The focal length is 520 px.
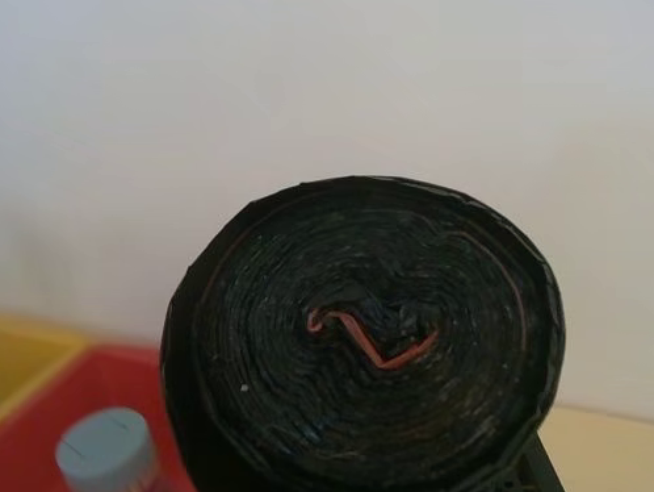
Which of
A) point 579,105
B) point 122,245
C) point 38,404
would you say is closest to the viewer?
point 579,105

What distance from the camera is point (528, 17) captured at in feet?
0.88

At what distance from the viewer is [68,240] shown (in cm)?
48.4

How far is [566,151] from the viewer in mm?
294

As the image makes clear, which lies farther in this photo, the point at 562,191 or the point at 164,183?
the point at 164,183

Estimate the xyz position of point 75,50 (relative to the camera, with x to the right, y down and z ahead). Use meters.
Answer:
(-0.174, -0.136, 0.372)

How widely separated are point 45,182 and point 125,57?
15.6cm

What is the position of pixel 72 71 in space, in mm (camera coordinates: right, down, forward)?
(-181, -124, 382)

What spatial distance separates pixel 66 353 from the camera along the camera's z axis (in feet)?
1.49

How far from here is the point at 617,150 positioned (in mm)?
284

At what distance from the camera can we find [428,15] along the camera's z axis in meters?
0.29

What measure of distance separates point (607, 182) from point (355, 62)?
165 mm

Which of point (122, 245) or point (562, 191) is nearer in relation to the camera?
point (562, 191)

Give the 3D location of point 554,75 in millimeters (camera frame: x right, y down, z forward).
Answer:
(125, -93, 278)

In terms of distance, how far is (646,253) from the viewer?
0.31m

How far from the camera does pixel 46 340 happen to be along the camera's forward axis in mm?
465

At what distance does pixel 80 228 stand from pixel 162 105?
0.16 metres

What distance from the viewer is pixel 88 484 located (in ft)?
0.96

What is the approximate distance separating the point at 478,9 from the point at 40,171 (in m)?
0.37

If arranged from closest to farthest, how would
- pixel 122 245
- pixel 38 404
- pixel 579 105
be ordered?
1. pixel 579 105
2. pixel 38 404
3. pixel 122 245

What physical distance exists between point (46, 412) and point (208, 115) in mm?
243

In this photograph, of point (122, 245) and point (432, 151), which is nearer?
point (432, 151)

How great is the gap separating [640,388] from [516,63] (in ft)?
0.83
